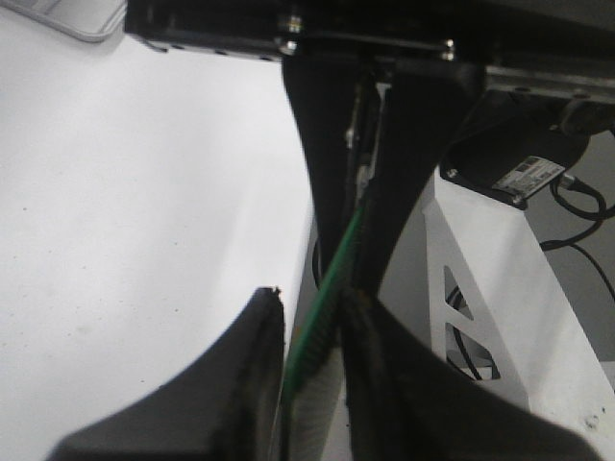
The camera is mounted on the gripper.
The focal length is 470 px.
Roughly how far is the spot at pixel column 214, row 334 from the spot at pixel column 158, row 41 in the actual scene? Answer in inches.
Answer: 7.5
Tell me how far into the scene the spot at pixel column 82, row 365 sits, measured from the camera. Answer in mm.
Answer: 238
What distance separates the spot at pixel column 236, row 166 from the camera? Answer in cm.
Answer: 35.1
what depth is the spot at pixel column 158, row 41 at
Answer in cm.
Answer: 12.2
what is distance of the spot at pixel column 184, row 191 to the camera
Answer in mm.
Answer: 321
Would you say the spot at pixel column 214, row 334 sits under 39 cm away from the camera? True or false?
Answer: true
